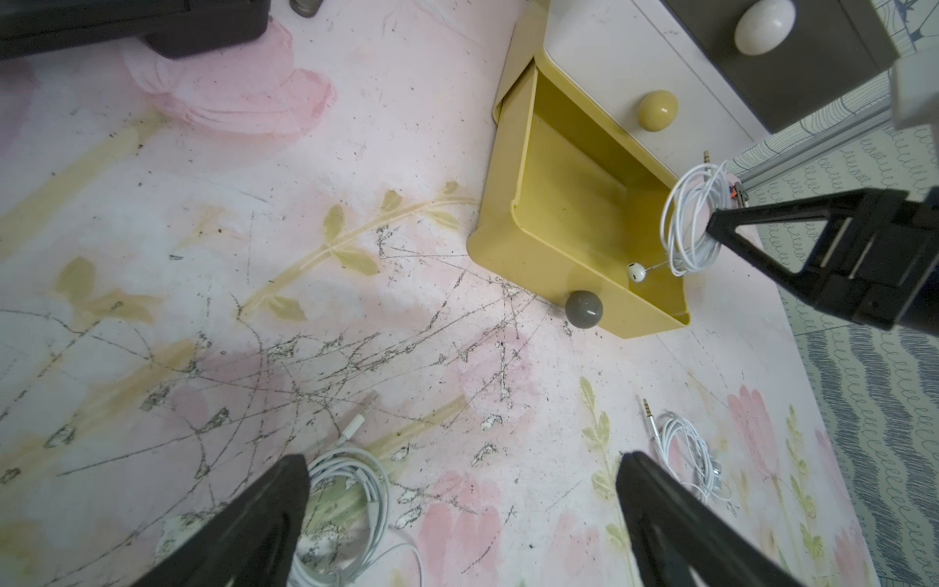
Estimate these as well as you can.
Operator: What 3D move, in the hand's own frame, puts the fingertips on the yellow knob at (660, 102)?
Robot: About 15.5 cm to the right, 9.1 cm up and 22.9 cm forward.
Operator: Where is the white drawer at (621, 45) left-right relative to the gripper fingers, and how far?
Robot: For the white drawer at (621, 45): 11.9 cm to the right.
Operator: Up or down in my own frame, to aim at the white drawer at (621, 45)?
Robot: Shift up, then it points at the white drawer at (621, 45).
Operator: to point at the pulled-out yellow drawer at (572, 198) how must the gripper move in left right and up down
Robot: 11.6 cm to the right and 0.8 cm up, then it's aligned.
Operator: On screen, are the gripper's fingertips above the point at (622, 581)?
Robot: Yes.
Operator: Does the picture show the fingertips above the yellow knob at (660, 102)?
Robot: No.
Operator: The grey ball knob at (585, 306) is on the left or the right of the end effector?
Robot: Hmm, right.
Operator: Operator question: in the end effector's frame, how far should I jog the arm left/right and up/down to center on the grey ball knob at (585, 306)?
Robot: The alignment correction needed for the grey ball knob at (585, 306) in the end effector's frame is 9.5 cm to the right and 4.1 cm down.
